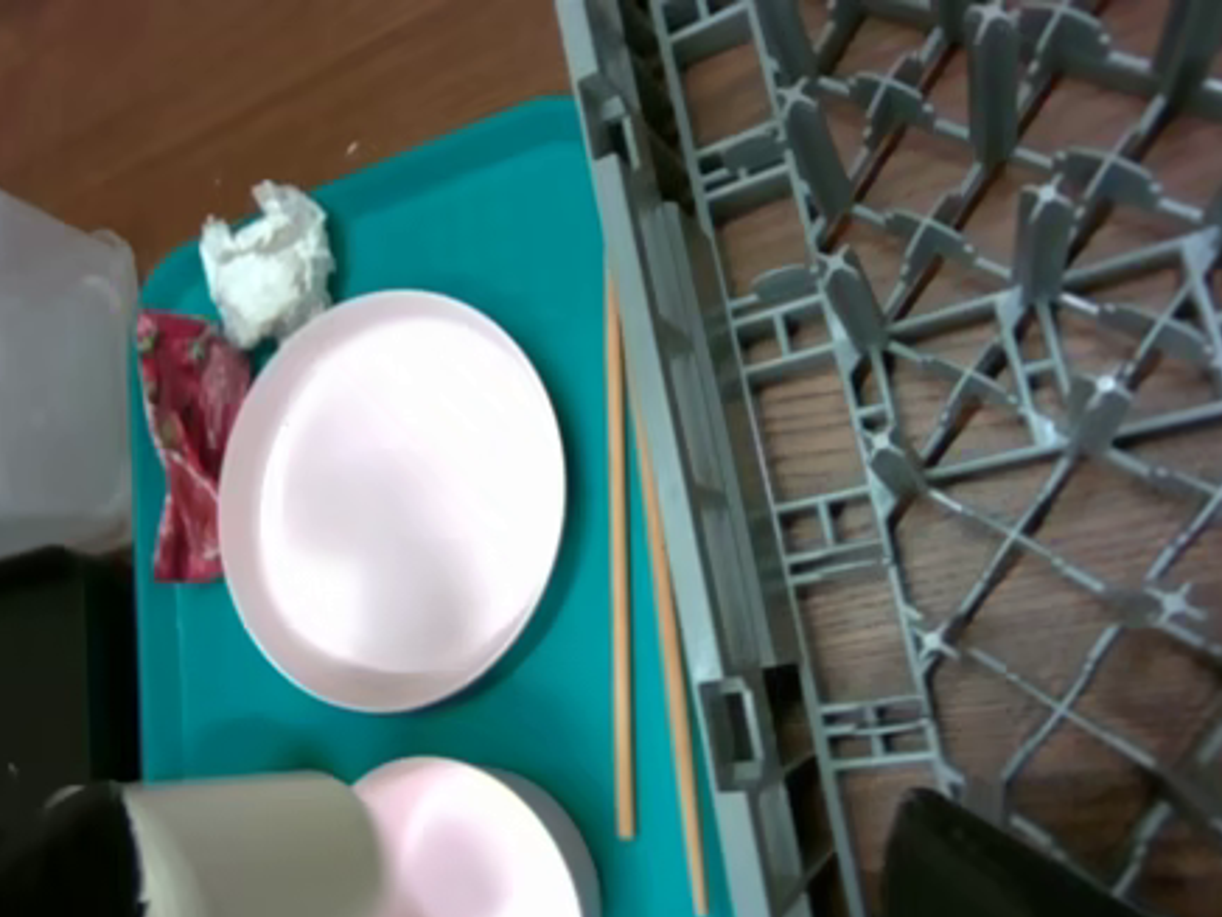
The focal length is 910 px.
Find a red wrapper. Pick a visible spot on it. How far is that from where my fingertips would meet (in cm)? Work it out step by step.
Where the fingertips would meet: at (502, 835), depth ≈ 9.5 cm
Red wrapper: at (189, 447), depth ≈ 44.6 cm
Ahead = object depth - fingertip depth = 44.6 - 9.5 = 35.1 cm
Right of the fingertips ≈ -15.5 cm
Down from the fingertips ≈ -6.1 cm
Straight-line distance = sqrt(ahead^2 + right^2 + down^2) = sqrt(35.1^2 + (-15.5)^2 + (-6.1)^2) = 38.9 cm
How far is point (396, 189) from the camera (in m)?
0.432
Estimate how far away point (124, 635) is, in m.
0.484
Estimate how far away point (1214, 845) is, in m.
0.256
